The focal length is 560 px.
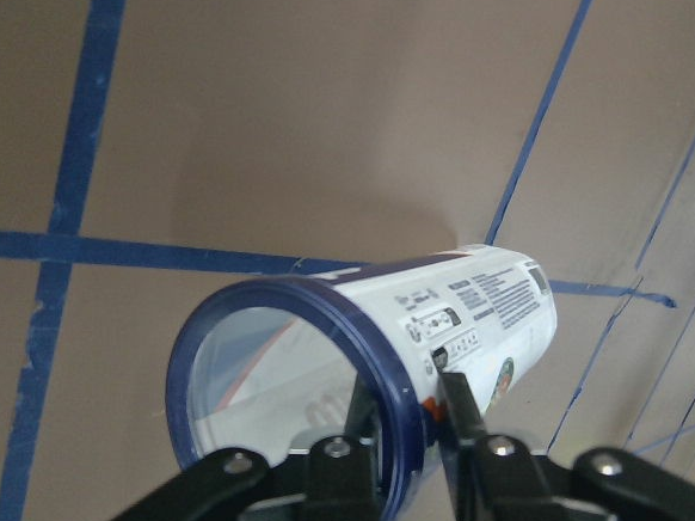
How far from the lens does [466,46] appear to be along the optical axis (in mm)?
272

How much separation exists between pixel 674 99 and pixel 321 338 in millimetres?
362

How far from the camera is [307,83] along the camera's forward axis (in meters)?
0.228

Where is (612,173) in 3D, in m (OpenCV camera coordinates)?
(0.199, -0.065, 0.412)

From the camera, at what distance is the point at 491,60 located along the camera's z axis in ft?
0.941

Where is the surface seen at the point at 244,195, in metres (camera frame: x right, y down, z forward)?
(-0.042, -0.027, 0.231)

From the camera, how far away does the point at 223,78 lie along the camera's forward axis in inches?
8.14

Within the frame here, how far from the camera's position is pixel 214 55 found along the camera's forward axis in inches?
7.92

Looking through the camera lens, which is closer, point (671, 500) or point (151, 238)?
point (671, 500)

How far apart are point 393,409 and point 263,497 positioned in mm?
44

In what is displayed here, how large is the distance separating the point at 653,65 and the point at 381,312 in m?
0.343

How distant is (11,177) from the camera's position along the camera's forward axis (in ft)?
0.586

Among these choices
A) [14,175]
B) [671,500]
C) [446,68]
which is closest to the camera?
[671,500]

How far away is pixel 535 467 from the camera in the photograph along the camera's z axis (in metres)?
0.103

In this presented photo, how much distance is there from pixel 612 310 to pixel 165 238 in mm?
439

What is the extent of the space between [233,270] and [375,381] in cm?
12.1

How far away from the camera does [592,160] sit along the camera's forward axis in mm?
387

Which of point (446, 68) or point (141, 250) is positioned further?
point (446, 68)

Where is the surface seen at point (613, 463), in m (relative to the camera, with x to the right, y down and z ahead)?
(0.050, 0.038, 0.102)

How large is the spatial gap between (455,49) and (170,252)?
0.537 ft

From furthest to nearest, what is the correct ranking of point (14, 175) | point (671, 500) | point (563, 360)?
point (563, 360), point (14, 175), point (671, 500)

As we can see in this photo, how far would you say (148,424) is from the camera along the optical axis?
249 millimetres

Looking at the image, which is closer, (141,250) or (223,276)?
(141,250)
